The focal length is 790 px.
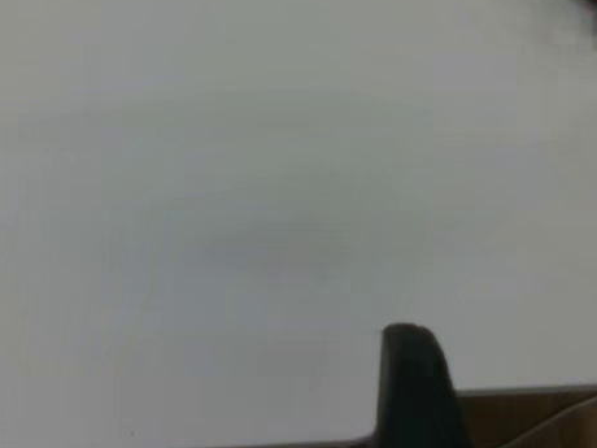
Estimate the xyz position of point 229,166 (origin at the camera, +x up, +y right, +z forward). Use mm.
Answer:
(38, -46, 523)

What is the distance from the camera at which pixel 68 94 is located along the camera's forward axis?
54.3 centimetres

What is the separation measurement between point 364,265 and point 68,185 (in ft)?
0.652

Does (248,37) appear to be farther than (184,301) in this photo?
Yes

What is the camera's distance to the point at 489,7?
580 mm

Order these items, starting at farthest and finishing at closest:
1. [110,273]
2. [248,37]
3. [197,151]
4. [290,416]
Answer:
1. [248,37]
2. [197,151]
3. [110,273]
4. [290,416]

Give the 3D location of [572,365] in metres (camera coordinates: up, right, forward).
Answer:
(-0.083, 0.160, 0.476)

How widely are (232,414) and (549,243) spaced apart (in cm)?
22.3

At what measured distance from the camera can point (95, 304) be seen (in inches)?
19.05

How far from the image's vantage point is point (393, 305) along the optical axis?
488 millimetres

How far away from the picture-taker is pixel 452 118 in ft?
1.777

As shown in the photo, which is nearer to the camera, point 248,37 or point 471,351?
point 471,351

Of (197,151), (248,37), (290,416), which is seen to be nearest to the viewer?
(290,416)

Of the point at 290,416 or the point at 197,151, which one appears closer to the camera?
the point at 290,416

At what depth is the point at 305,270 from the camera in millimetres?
495

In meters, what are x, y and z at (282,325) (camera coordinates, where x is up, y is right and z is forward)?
(-0.061, -0.010, 0.481)

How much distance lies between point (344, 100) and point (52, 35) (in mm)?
214

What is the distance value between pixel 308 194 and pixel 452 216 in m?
0.093

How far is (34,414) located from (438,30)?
0.371m

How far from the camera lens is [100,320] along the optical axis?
480 mm

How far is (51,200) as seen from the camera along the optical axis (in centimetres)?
51.1

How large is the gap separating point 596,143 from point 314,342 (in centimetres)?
23.3

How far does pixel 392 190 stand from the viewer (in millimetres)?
519
